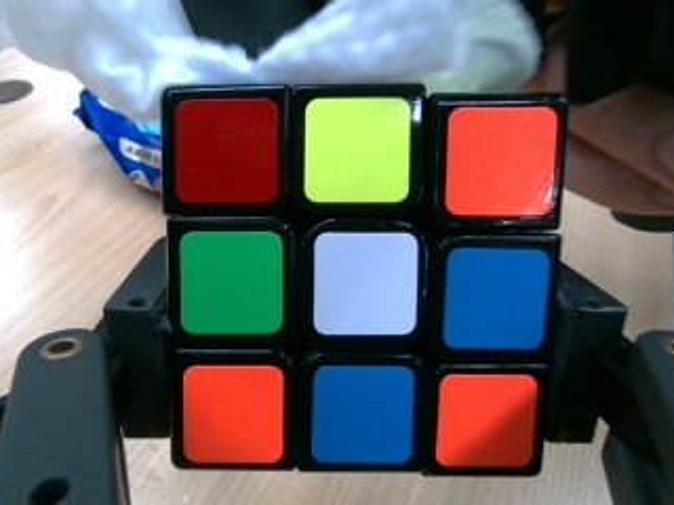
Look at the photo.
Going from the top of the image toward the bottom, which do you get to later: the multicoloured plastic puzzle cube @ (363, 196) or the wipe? The multicoloured plastic puzzle cube
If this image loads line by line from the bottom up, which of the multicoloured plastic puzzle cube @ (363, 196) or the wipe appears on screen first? The multicoloured plastic puzzle cube
